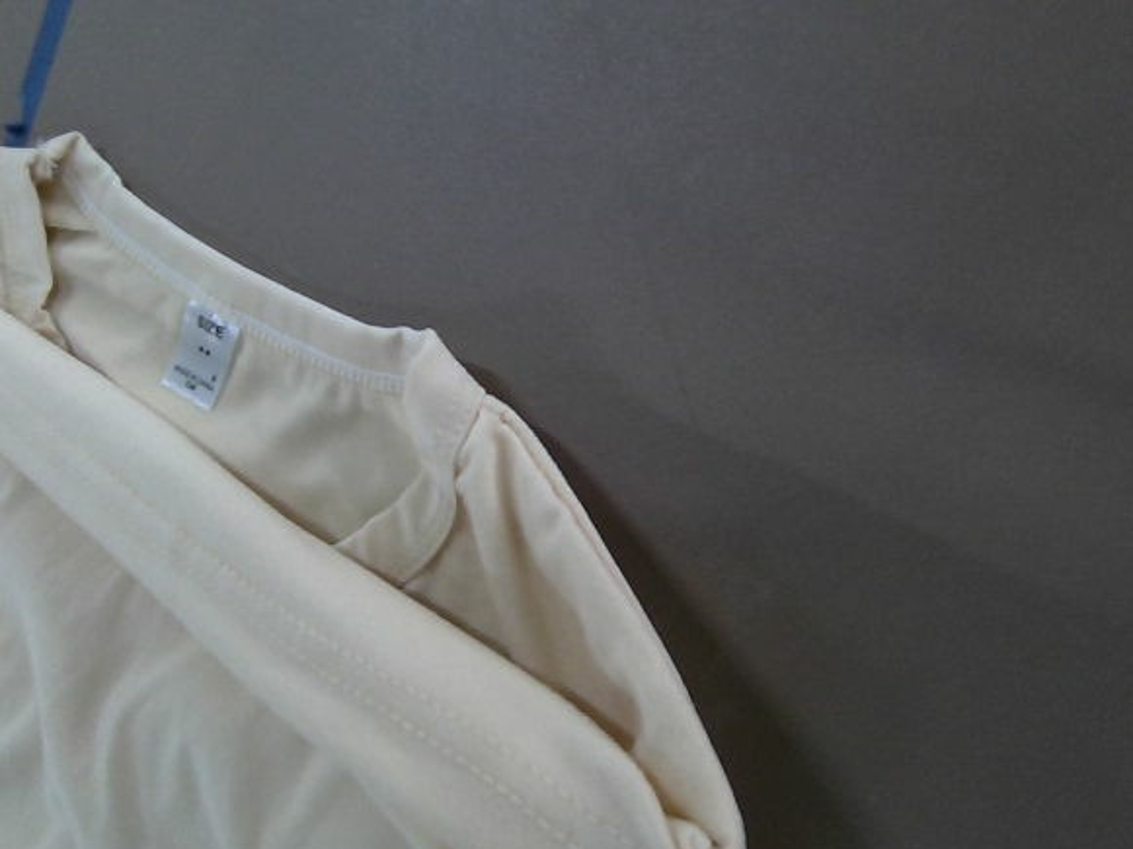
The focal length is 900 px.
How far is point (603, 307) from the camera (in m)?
0.210
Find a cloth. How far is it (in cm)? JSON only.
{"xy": [340, 678], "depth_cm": 20.2}
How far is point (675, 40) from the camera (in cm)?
20.3
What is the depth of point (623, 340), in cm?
20.8
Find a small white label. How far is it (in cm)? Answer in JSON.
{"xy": [197, 371], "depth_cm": 25.4}
